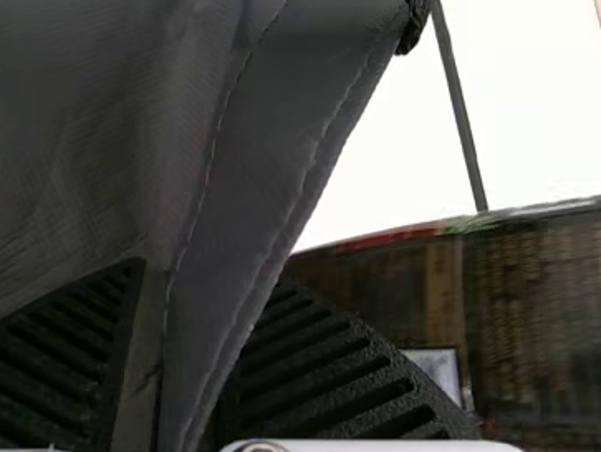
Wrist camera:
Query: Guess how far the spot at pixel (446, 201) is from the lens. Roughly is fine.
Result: 52 cm.
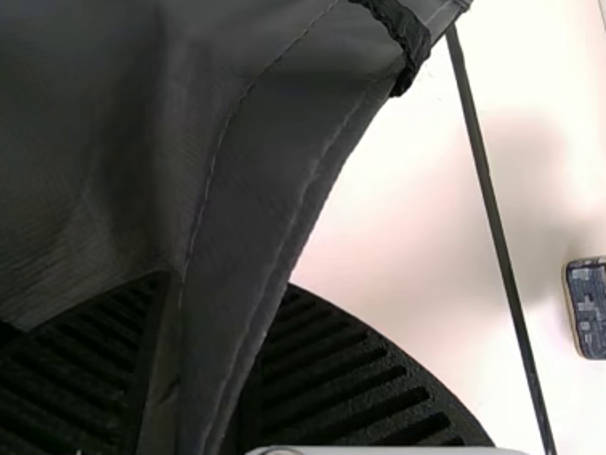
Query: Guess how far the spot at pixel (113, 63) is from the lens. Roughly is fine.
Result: 23 cm.
